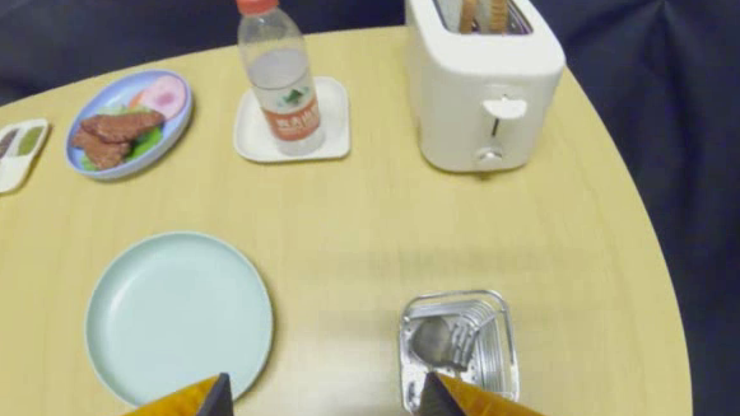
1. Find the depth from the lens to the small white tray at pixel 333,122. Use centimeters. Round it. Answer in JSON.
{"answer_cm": 48}
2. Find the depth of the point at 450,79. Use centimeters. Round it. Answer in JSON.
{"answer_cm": 32}
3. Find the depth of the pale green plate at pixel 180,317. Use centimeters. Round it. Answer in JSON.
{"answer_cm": 36}
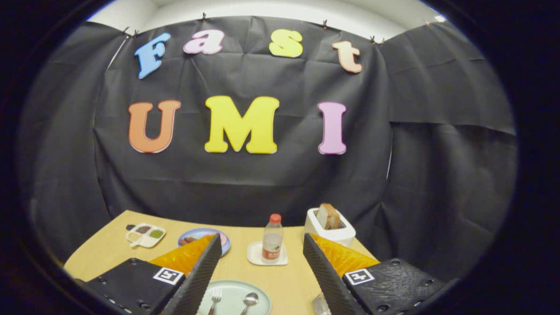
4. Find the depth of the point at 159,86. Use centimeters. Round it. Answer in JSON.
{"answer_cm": 65}
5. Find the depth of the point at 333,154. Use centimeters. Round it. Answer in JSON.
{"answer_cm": 86}
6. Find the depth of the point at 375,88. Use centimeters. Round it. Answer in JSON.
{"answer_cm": 84}
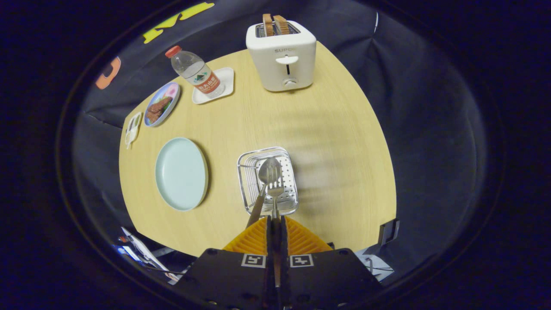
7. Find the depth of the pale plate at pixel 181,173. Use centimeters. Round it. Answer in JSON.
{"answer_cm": 30}
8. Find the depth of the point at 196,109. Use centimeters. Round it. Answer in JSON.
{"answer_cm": 33}
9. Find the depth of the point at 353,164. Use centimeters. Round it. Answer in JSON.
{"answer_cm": 26}
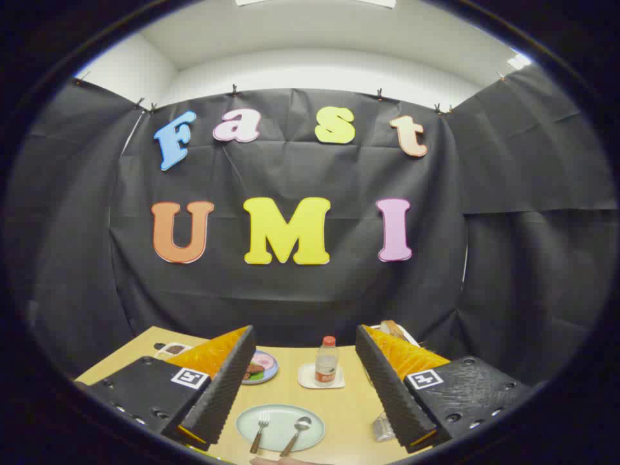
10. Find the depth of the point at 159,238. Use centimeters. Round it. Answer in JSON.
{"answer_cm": 78}
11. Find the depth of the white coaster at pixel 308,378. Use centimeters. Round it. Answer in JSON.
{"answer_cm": 49}
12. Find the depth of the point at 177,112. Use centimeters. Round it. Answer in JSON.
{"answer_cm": 77}
